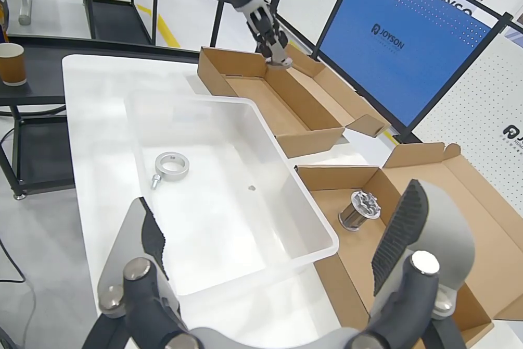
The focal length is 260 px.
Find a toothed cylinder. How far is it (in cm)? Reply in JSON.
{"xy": [358, 208], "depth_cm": 41.9}
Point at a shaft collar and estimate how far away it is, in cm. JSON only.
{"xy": [171, 167], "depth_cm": 38.9}
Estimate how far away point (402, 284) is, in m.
0.073
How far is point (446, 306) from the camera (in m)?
0.076
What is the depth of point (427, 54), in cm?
194.3
